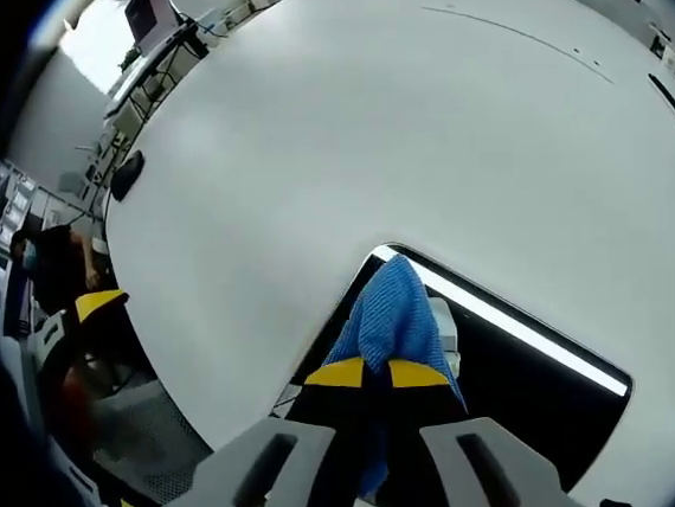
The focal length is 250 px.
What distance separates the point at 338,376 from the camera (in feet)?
0.285

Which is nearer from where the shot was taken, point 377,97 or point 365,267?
point 365,267

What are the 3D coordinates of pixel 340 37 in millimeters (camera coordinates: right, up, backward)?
(-5, 296, -248)

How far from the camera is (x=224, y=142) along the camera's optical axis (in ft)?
0.780

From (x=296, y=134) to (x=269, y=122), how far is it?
45mm

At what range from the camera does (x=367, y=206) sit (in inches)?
6.55

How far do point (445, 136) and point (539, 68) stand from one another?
0.636ft

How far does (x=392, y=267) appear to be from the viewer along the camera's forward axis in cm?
11.6

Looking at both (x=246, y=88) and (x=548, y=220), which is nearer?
(x=548, y=220)

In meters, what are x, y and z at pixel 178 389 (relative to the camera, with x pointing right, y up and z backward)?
(-0.156, -0.129, -0.177)

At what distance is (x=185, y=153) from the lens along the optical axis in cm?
26.4

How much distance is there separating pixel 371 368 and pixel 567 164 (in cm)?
20.9

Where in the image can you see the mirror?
(515, 368)

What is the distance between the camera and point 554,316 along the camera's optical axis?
0.106 m

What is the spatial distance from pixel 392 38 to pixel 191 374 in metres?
0.426

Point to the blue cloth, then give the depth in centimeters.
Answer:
(391, 309), 10.6 centimeters

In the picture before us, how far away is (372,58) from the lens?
21.4cm

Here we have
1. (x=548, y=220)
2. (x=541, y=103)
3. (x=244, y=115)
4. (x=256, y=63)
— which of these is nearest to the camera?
(x=548, y=220)

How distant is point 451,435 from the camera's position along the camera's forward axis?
0.051 m
